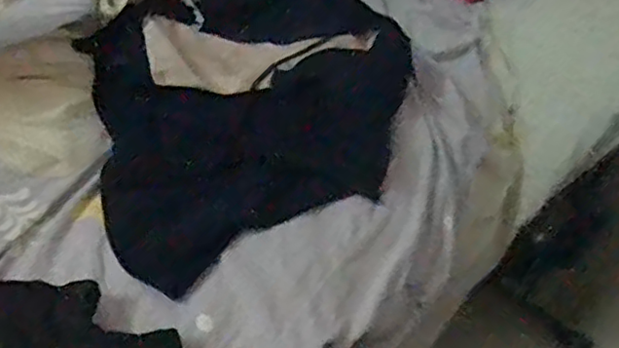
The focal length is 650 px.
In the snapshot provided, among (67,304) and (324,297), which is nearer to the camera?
(67,304)

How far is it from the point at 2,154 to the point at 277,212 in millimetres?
326

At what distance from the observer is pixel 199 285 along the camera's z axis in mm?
615

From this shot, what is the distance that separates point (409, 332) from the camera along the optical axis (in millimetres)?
683

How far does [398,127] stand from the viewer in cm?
76.6

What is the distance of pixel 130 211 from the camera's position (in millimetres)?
657

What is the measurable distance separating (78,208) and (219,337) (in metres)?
0.220

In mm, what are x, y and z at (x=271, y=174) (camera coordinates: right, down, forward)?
(-40, 0, 677)

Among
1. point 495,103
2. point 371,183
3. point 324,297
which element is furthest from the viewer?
point 495,103

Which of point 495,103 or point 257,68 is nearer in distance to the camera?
point 257,68

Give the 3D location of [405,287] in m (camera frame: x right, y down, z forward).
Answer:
(0.102, 0.120, 0.700)

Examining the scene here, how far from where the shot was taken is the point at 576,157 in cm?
88.6

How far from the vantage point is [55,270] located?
2.069 ft

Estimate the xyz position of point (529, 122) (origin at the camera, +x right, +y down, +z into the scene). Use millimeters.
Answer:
(297, -70, 889)

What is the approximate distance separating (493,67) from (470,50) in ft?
0.135

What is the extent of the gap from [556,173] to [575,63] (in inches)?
5.97

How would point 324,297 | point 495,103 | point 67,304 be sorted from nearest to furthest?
point 67,304, point 324,297, point 495,103

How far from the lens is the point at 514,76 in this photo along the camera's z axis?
2.894 ft

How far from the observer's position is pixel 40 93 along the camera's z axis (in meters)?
0.771

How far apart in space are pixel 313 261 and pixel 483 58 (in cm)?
39.1

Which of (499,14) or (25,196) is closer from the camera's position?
(25,196)

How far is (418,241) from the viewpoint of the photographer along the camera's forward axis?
72.3cm

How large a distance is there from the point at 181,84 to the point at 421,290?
0.343 m
